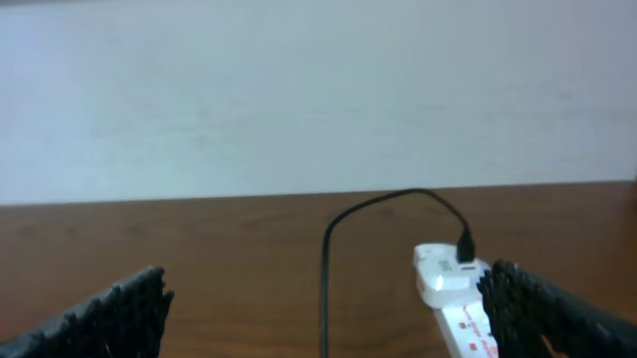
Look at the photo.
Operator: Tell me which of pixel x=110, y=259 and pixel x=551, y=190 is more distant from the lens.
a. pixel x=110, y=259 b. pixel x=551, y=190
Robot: b
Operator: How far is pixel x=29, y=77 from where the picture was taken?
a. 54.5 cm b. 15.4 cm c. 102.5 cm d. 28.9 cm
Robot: a
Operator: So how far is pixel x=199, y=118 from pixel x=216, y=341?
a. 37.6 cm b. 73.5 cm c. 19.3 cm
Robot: a
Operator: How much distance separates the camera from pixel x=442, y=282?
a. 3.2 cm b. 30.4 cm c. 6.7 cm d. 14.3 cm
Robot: b
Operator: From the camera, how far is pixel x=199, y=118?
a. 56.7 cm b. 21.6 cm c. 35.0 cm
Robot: a
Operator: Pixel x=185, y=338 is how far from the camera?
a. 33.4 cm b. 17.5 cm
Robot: a
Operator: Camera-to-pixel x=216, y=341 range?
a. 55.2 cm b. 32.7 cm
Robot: b
